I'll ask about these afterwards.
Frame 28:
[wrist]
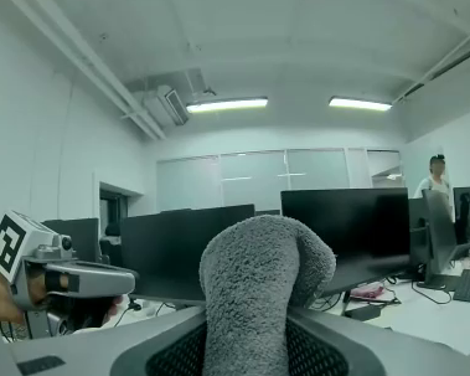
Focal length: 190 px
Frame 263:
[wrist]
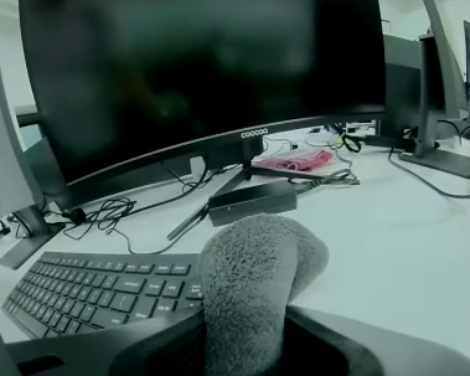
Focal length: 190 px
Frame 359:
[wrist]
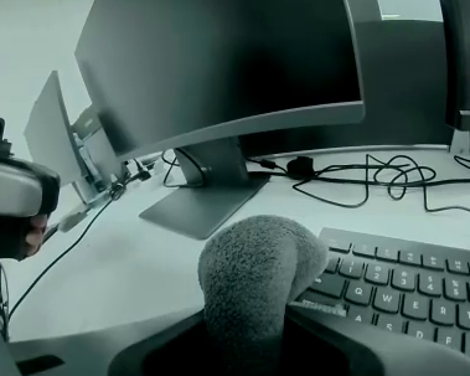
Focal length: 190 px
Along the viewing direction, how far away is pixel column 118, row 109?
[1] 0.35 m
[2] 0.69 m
1
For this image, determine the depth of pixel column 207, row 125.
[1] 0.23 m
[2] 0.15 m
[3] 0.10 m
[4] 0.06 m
1
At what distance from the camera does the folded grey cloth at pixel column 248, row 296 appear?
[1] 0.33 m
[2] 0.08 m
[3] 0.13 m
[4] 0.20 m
2
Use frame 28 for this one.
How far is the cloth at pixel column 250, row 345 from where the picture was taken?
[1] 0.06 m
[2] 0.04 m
1
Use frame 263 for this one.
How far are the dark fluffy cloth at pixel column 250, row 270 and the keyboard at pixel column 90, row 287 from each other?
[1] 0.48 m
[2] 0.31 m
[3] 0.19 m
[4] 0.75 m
3
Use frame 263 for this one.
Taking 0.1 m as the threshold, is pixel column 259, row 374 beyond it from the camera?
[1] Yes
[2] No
2
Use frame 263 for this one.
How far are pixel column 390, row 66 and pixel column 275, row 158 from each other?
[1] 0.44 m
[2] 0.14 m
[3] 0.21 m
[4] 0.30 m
1
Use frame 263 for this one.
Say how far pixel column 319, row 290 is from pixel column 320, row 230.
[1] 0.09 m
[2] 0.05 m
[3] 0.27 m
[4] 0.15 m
1
